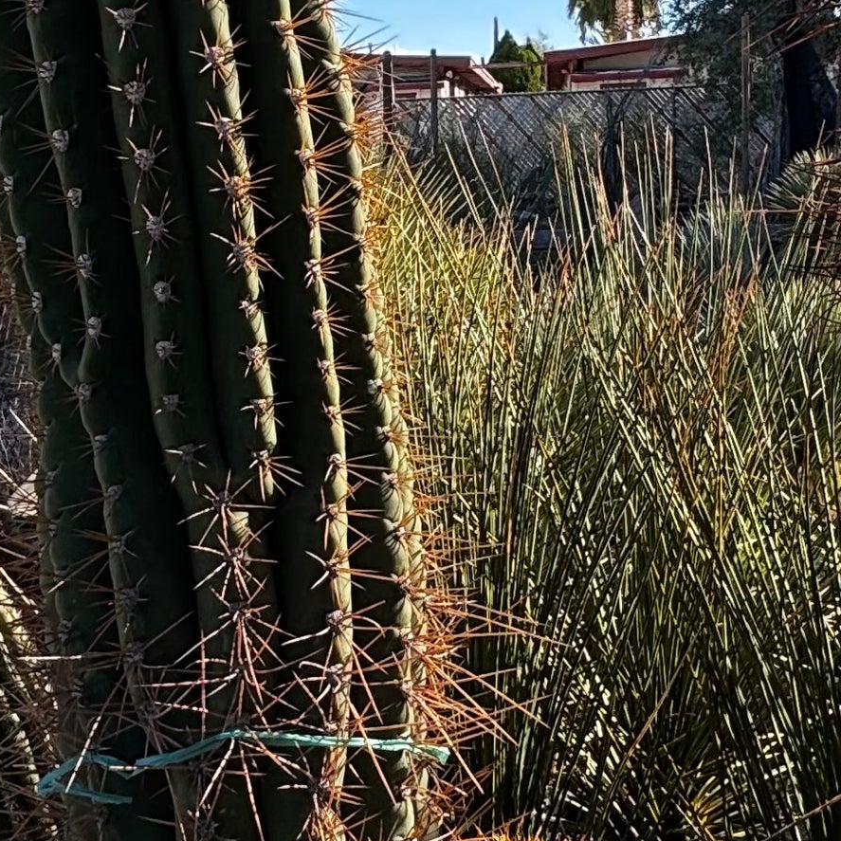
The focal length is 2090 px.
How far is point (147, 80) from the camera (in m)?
0.859
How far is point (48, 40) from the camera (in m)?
0.866
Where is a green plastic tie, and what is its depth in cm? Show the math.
Location: (218, 741)
Edges: (42, 777), (446, 741)
Apparent size = sqrt((446 - 42)^2 + (777 - 741)^2) = 406 px
Physical size ≈ 17.8 cm
Distance = focal length * physical size / apparent size = 2090 * 17.8 / 406 = 91.6 cm
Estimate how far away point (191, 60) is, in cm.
85.9
